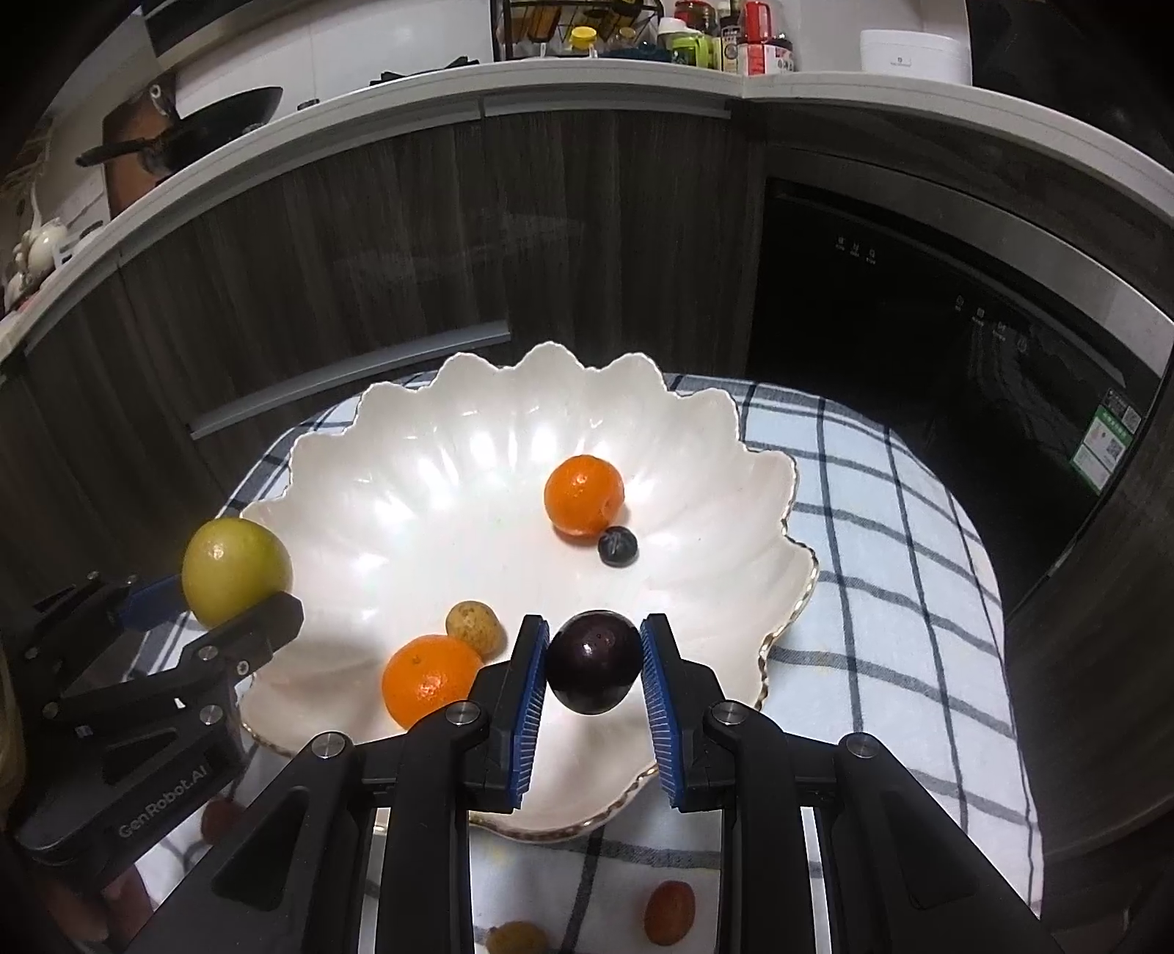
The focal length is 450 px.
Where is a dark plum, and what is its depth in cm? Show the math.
Pixel: (593, 657)
Edges: (555, 635), (631, 686)
Apparent span = sqrt((631 - 555)^2 + (686 - 635)^2) = 92 px
Physical span ≈ 2.3 cm
Depth = focal length * physical span / apparent span = 450 * 2.3 / 92 = 11.2 cm
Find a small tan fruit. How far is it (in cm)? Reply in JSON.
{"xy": [470, 621], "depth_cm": 19.5}
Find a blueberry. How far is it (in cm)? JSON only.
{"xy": [617, 544], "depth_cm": 23.8}
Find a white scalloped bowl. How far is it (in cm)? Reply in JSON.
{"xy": [405, 514], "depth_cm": 27.5}
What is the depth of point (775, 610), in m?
0.16
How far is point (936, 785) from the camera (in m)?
0.14
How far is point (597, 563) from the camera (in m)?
0.25
